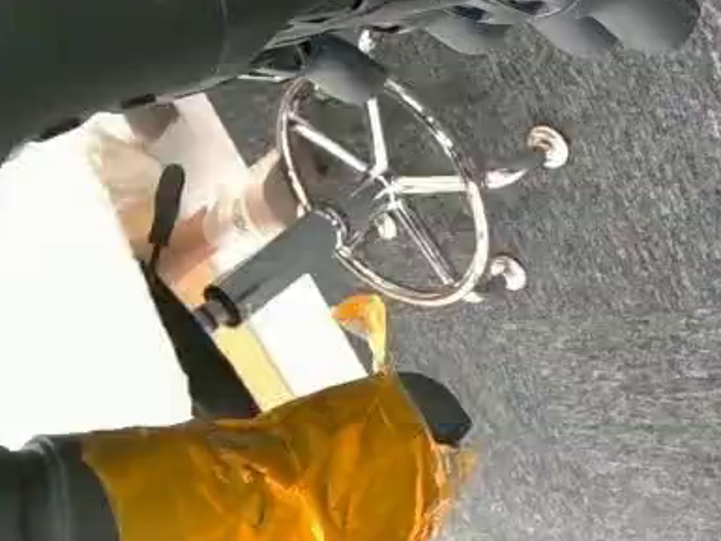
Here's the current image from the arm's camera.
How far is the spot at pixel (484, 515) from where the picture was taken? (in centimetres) 132.3
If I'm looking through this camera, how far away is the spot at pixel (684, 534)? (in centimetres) 100.7
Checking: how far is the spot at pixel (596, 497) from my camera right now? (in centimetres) 109.6
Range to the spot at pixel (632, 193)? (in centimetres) 79.0
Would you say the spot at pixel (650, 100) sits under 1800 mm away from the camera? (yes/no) Yes
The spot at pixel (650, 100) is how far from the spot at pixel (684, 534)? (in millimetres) 595
